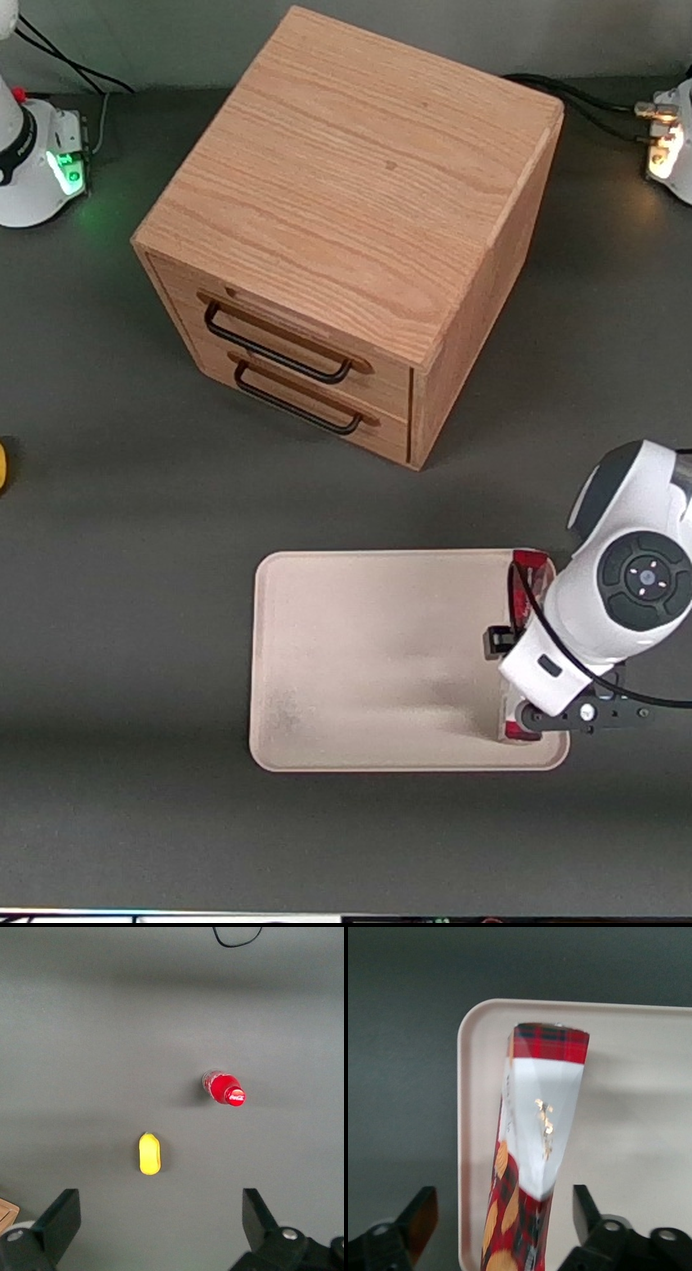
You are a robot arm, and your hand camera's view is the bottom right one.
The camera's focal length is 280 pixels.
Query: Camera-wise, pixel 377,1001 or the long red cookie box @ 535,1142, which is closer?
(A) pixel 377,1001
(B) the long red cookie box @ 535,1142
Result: (B) the long red cookie box @ 535,1142
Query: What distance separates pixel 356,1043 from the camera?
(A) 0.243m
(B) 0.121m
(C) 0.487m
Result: (A) 0.243m
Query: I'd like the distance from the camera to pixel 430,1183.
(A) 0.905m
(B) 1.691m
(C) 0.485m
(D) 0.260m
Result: (D) 0.260m
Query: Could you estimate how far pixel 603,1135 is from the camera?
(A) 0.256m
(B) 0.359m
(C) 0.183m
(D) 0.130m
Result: (A) 0.256m
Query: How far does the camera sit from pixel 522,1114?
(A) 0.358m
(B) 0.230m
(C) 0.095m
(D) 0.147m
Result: (D) 0.147m
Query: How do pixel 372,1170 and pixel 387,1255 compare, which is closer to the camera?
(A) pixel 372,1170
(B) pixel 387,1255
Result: (B) pixel 387,1255
